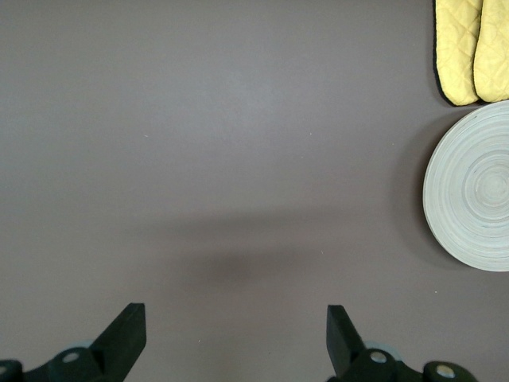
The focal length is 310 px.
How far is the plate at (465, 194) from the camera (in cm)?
54.7
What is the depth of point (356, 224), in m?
0.556
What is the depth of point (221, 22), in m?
0.501
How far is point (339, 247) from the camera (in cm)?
56.1
